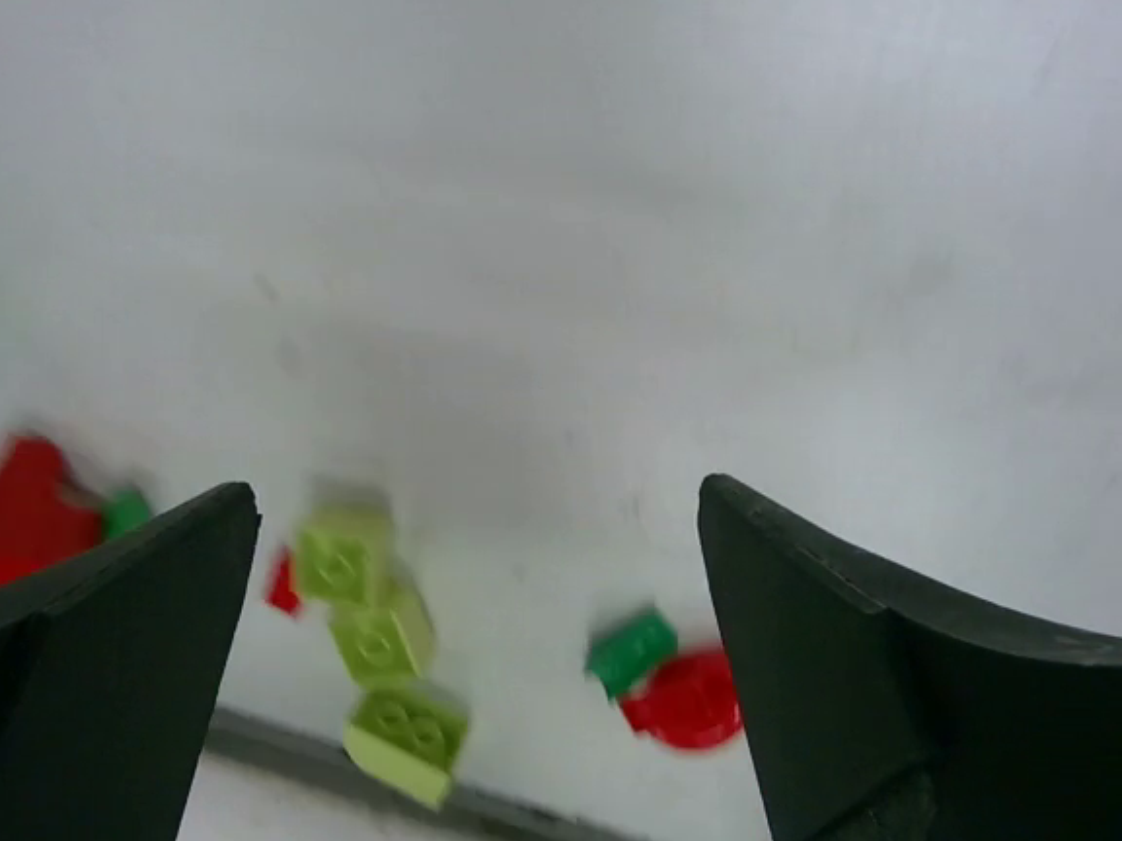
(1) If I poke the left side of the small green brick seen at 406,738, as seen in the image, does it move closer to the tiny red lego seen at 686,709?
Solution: Yes
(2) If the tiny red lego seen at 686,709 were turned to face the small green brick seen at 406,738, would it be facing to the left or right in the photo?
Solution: Left
